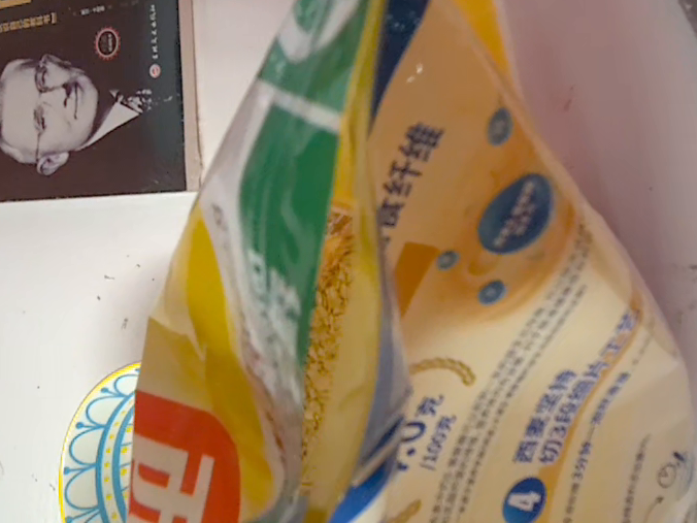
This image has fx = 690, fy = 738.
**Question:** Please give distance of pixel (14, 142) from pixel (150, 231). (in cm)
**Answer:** 9.4 centimetres

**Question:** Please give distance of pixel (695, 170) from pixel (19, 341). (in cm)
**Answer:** 35.0 centimetres

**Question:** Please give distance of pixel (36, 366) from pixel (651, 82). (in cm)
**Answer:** 33.8 centimetres

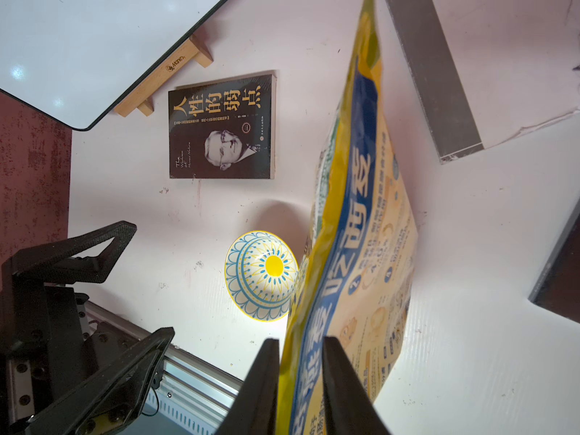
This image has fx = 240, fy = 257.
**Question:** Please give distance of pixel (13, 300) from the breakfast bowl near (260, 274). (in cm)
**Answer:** 26.5 centimetres

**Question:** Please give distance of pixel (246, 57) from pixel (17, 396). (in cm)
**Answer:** 42.6 centimetres

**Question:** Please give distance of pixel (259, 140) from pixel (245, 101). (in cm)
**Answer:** 6.1 centimetres

